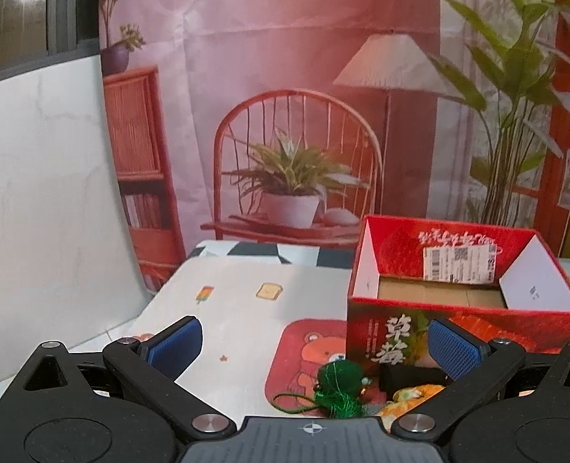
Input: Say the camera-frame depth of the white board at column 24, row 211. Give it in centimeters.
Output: The camera is 87cm from the white board at column 24, row 211.
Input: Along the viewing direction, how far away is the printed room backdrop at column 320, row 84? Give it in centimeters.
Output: 68cm or so.
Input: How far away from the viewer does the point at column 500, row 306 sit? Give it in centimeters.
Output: The depth is 49cm.
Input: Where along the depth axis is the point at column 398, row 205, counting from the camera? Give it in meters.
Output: 0.77m, roughly.
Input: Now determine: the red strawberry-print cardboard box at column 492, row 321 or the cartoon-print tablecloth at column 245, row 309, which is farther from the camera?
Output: The cartoon-print tablecloth is the farther one.
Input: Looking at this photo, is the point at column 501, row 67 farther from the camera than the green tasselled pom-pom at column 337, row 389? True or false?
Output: True.
